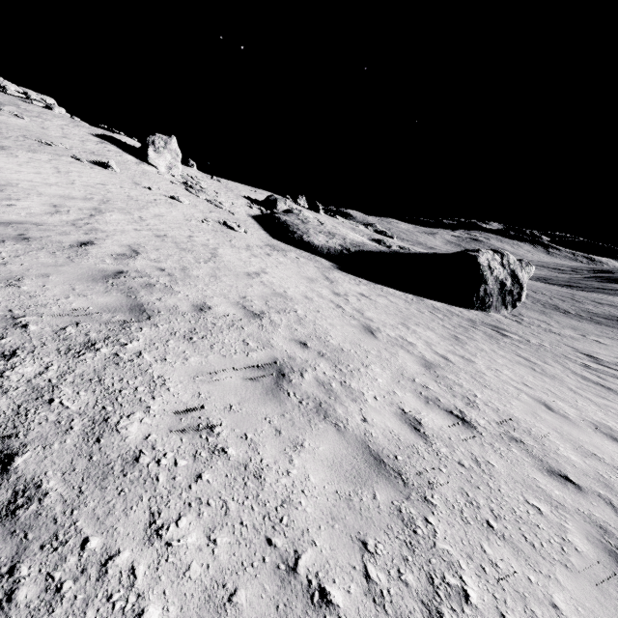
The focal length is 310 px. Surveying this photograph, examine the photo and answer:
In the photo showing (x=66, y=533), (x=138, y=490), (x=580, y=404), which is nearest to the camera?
(x=66, y=533)

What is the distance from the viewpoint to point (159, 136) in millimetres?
26984

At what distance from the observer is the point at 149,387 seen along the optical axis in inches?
129

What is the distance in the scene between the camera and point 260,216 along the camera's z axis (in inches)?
1261

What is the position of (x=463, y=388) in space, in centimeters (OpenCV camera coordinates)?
(298, 153, 595)

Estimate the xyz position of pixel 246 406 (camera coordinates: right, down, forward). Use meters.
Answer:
(-0.70, 1.09, 3.48)

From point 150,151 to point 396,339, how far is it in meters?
27.9

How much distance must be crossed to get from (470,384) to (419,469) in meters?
3.61

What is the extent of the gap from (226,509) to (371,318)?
7.87 meters

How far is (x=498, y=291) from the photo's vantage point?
25875mm

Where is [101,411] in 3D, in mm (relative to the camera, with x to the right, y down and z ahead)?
(-1859, 923, 2773)

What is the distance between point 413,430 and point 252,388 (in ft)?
7.10

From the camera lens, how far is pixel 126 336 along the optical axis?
4.10 metres

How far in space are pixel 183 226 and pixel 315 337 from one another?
11.3 m

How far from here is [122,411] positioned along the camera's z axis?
2.84m

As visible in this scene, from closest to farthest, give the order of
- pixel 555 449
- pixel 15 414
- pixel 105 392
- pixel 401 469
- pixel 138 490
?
pixel 138 490 → pixel 15 414 → pixel 105 392 → pixel 401 469 → pixel 555 449

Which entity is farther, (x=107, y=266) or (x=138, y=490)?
(x=107, y=266)

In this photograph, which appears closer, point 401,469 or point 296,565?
point 296,565

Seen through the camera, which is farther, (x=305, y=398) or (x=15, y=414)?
(x=305, y=398)

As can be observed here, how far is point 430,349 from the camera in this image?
26.8 feet

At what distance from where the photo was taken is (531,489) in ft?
11.8

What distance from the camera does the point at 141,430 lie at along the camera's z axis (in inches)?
107

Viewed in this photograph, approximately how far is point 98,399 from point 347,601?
2.61 m
